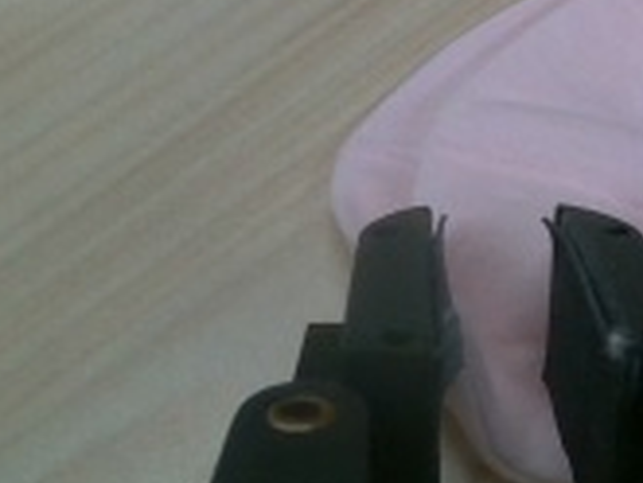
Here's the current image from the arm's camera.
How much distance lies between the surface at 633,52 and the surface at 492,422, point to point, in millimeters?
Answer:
About 67 mm.
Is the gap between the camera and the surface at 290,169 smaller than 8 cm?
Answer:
No.
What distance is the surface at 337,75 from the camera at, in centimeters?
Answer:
14.4 cm.
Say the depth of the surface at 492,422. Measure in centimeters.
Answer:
Somewhere near 9.5 cm.
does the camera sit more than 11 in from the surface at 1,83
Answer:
No.
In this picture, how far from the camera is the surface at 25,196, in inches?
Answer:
Maybe 5.5 in.
